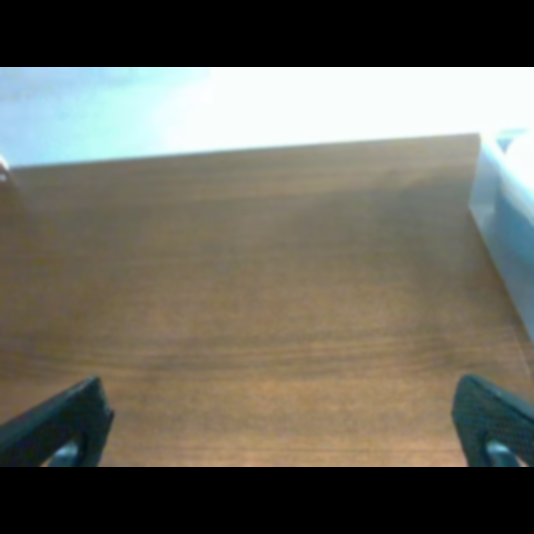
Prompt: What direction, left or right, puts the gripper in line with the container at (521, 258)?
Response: right

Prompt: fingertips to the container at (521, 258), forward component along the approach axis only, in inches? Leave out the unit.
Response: 8.2

